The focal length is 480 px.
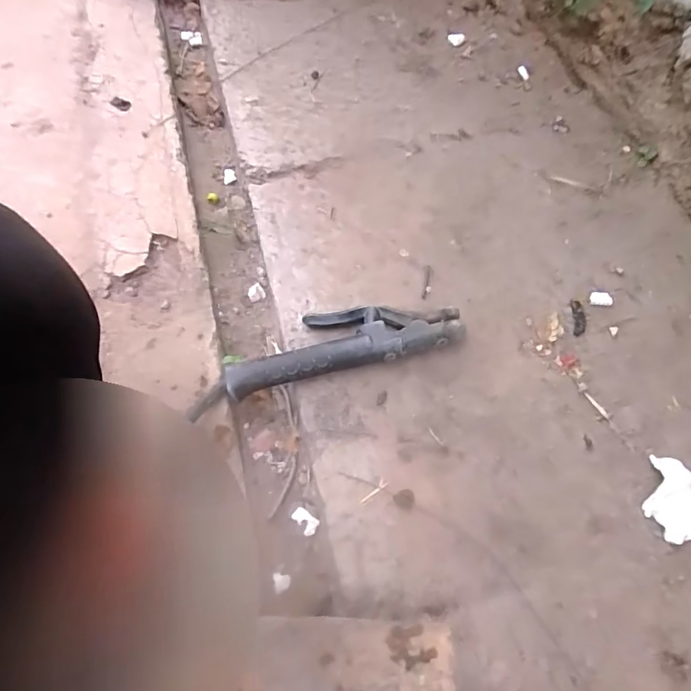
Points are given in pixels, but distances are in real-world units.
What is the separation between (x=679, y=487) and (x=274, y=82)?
822 millimetres

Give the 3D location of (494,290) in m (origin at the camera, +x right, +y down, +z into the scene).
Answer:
(0.195, -0.072, 0.631)

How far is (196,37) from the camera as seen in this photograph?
0.943m

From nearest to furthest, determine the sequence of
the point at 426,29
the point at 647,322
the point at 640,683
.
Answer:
the point at 640,683 → the point at 647,322 → the point at 426,29

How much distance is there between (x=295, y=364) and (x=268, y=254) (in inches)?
7.74

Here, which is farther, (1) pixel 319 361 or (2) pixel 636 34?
(2) pixel 636 34

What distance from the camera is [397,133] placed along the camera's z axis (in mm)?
773

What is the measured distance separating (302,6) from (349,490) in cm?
88.3

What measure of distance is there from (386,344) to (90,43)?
833 millimetres

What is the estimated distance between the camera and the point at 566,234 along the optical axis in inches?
26.95

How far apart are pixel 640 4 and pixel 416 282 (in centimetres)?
50.0

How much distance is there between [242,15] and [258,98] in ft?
0.799

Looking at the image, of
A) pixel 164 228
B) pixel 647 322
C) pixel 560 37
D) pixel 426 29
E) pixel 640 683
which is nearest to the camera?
pixel 640 683

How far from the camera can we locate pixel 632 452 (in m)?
0.543

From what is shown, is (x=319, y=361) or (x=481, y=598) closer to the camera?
(x=481, y=598)

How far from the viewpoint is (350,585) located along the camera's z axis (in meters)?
0.479

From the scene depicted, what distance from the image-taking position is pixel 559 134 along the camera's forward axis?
2.526 ft

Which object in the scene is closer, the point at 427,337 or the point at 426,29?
the point at 427,337

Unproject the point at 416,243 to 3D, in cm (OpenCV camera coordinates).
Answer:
(10.0, -14.2, 67.1)

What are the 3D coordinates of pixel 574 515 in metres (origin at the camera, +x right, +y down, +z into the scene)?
(0.245, 0.182, 0.514)

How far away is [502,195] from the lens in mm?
701

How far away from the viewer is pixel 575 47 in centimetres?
79.1

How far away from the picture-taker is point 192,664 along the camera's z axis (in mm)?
439
